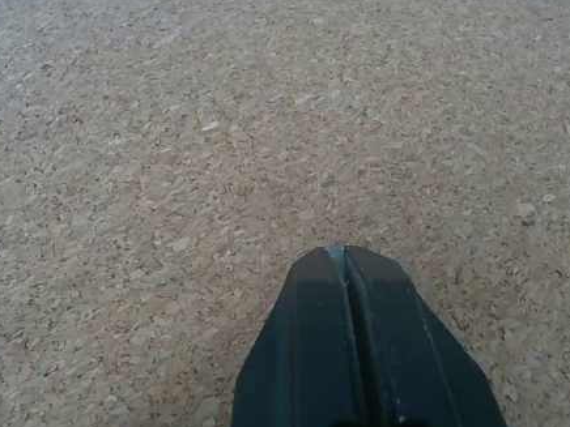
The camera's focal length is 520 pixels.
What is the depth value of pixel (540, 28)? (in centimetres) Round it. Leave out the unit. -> 15
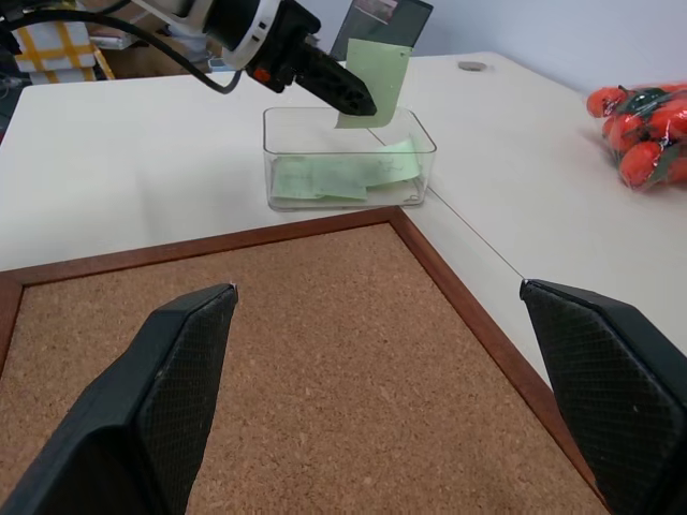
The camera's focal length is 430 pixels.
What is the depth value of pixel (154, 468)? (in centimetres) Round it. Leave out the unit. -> 6
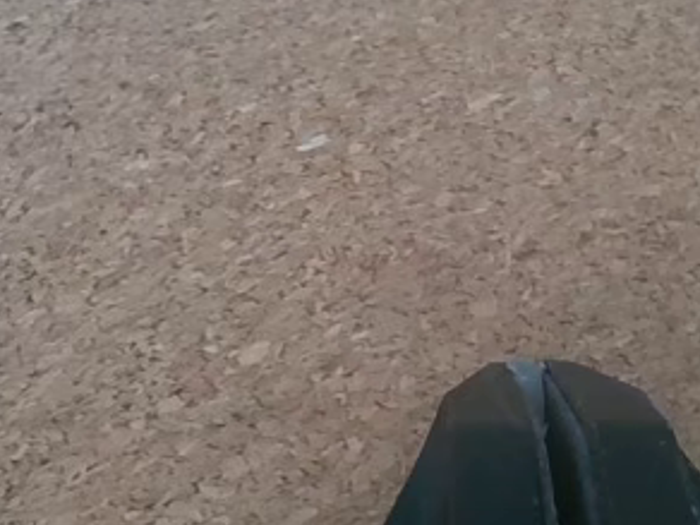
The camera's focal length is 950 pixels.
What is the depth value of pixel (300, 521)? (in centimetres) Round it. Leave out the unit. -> 10
